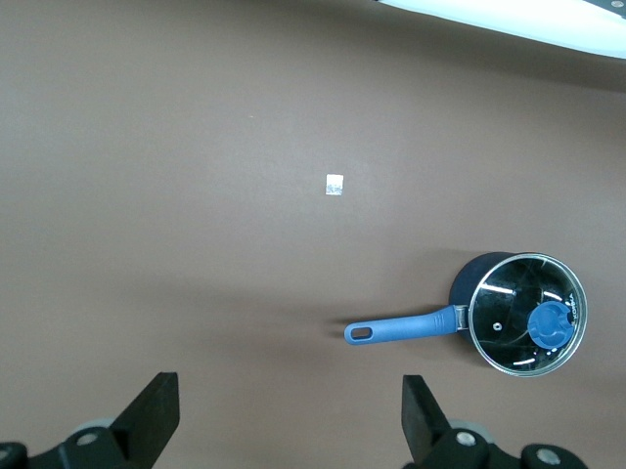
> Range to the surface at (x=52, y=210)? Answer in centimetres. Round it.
55
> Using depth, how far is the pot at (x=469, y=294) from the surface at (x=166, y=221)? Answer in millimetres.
445
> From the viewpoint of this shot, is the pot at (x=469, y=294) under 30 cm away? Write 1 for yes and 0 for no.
0
